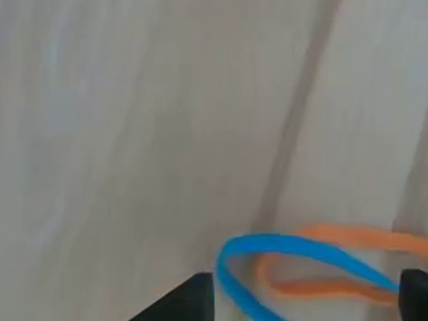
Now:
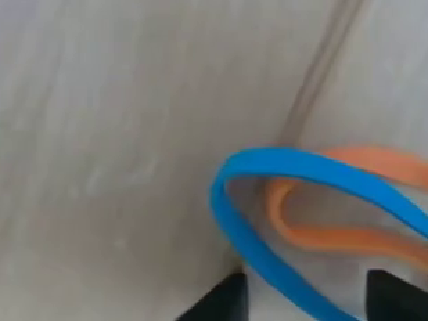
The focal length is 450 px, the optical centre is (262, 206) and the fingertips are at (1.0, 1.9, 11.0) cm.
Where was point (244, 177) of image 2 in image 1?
[237, 257]
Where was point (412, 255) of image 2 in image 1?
[363, 294]
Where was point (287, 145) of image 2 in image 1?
[262, 230]
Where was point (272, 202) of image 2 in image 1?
[260, 270]
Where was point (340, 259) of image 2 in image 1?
[314, 305]
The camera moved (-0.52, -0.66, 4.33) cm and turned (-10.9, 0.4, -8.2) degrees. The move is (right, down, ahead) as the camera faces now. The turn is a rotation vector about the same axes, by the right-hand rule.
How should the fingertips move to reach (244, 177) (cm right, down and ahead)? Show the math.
Same point in image 1: (237, 257)
Lens distortion: small
Corrected for the turn = (237, 257) rotated by (10.9, -0.4, 8.2) degrees = (233, 167)
Disparity in x = 233 - 244 = -11 px
Pixels from centre = 233 - 262 = -29 px
Depth = (focal length * move right - pixels from centre * move ahead) / disparity = (450 * (-0.52) - (-29) * 4.33) / (-11) = (-234 - (-125.57)) / (-11) = -108.43 / (-11) = 9.9 cm
Right of the camera = (x - centre x) * depth / focal length = (244 - 262) * 9.9 / 450 = -0.4 cm
Down from the camera = (y - centre y) * depth / focal length = (177 - 206) * 9.9 / 450 = -0.6 cm
From the fingertips = (right, down, depth) - fingertips = (-0.4, -0.6, 9.9) - (1.0, 1.9, 11.0) = (-1.4, -2.5, -1.1) cm
If I closed now, would that point be between the fingertips? no
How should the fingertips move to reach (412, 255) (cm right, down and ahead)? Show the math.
Same point in image 1: (363, 294)
Lens distortion: small
Corrected for the turn = (363, 294) rotated by (10.9, -0.4, 8.2) degrees = (350, 220)
Disparity in x = 350 - 412 = -62 px
Pixels from centre = 350 - 262 = 88 px
Depth = (focal length * move right - pixels from centre * move ahead) / disparity = (450 * (-0.52) - 88 * 4.33) / (-62) = (-234 - 381.04) / (-62) = -615.04 / (-62) = 9.9 cm
Right of the camera = (x - centre x) * depth / focal length = (412 - 262) * 9.9 / 450 = 3.3 cm
Down from the camera = (y - centre y) * depth / focal length = (255 - 206) * 9.9 / 450 = 1.1 cm
From the fingertips = (right, down, depth) - fingertips = (3.3, 1.1, 9.9) - (1.0, 1.9, 11.0) = (2.3, -0.8, -1.1) cm
If I closed now, would that point be between the fingertips? maybe
